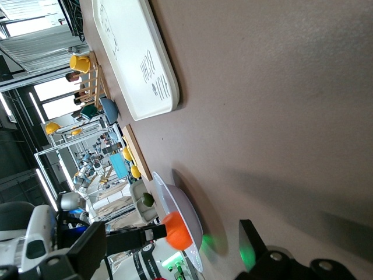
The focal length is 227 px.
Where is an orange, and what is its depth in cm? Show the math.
Position in the image: (176, 230)
Opposite edges: (167, 214), (184, 249)
Size in the image = sqrt((184 - 167)**2 + (249 - 214)**2) = 39 px
Physical size ~ 7.5 cm
Depth = focal length * physical size / size in the image = 227 * 7.5 / 39 = 43.7 cm
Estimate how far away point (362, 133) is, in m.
0.094
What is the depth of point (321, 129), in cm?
11.1
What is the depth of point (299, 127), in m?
0.123
